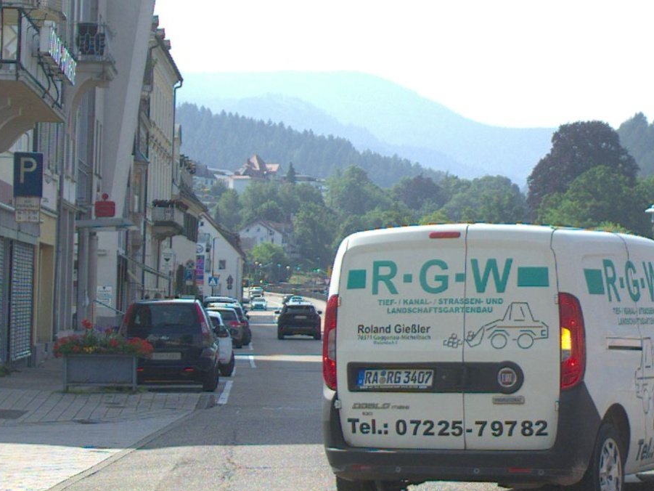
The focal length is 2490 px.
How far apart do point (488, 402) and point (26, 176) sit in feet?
100

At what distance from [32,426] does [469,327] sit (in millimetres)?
10956

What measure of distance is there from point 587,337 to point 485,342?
0.61 metres

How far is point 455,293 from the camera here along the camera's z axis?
14876 mm

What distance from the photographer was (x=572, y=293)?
48.1ft

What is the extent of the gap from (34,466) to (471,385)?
249 inches

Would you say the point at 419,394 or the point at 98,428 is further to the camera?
the point at 98,428

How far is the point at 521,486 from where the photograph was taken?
48.4ft

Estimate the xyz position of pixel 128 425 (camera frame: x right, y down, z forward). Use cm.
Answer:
(-204, 184, 2555)

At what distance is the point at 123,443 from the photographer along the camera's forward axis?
23362 mm

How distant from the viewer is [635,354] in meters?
15.3

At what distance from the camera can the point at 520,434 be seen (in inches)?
579

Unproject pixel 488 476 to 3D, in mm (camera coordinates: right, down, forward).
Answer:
(948, 1347, 14581)

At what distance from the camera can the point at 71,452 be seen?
21998mm

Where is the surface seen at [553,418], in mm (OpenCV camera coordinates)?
(1331, 1010, 14632)

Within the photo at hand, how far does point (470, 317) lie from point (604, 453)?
113cm

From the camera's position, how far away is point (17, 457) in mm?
20860

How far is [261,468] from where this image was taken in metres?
19.9

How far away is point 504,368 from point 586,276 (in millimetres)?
728
